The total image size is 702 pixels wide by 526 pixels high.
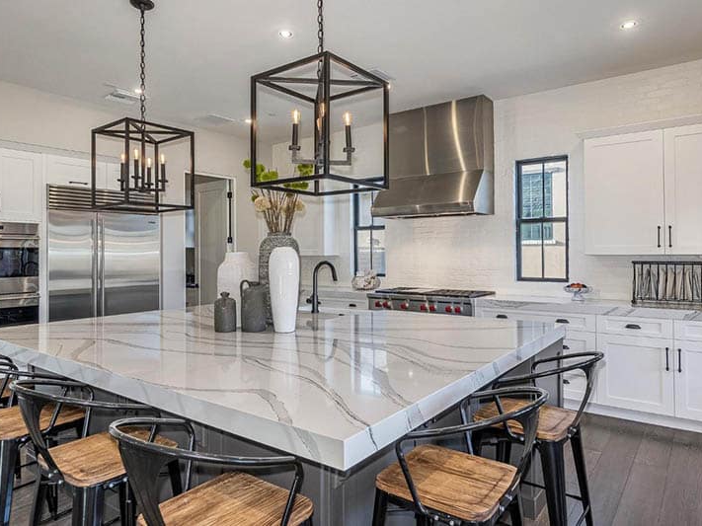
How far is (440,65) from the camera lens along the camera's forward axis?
4.13 metres

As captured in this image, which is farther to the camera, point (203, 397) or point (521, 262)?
point (521, 262)

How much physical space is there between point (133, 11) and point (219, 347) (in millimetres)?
2424

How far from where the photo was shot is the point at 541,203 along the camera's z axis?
16.0ft

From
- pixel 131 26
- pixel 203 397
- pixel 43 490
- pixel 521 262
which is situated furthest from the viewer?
pixel 521 262

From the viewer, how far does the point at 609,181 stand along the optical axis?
4100 mm

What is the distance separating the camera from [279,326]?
7.75ft

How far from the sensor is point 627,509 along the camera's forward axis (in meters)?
2.51

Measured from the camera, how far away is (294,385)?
4.75 feet

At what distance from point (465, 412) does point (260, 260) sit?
1.28m

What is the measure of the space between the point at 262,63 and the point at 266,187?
2.35 m

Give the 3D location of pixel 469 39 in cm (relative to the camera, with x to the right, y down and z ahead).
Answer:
(86, -163, 364)

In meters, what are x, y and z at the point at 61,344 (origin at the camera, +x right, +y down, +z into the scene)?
(-1.24, 0.35, 2.11)

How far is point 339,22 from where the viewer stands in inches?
132

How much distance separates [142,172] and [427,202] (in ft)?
9.32

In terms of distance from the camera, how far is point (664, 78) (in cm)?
421

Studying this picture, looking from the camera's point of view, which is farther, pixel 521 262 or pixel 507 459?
pixel 521 262

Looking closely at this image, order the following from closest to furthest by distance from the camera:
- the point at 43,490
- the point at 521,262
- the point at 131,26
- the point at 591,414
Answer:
the point at 43,490 → the point at 131,26 → the point at 591,414 → the point at 521,262

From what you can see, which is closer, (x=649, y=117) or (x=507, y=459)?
(x=507, y=459)

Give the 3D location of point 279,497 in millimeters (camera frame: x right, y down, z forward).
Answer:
(-190, 626, 1320)

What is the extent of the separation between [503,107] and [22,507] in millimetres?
4953

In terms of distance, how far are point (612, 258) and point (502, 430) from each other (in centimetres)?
310

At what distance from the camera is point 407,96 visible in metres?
4.88
